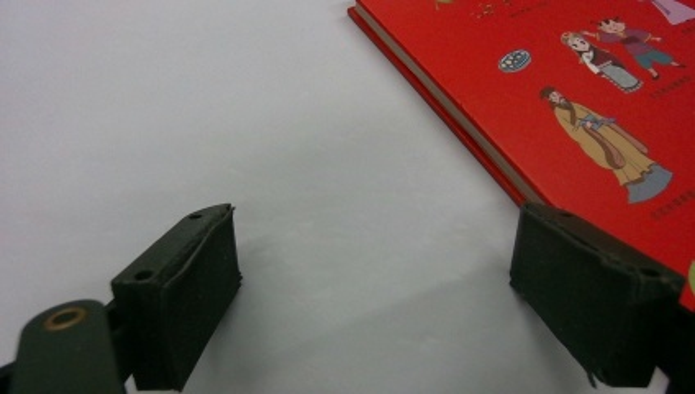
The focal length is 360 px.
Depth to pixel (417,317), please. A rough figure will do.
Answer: about 10 cm
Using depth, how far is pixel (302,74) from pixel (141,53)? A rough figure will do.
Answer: about 7 cm
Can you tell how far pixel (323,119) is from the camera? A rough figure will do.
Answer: about 13 cm
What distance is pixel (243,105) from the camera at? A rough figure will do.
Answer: about 13 cm
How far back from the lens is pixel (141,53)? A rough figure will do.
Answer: about 15 cm
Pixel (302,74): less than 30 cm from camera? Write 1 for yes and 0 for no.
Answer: 1
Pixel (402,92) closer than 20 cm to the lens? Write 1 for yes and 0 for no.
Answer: 1
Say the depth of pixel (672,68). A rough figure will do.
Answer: about 12 cm
